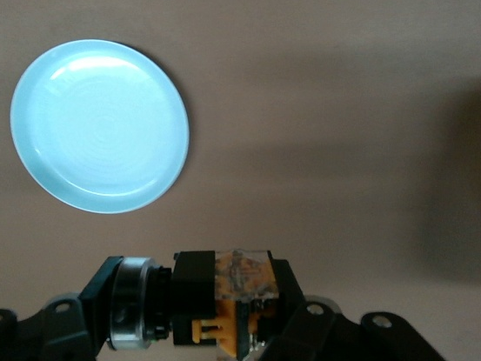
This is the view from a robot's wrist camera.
In this photo, of the plate and the orange switch, the one closer to the camera is the orange switch.
The span of the plate from edge to edge is nineteen centimetres.
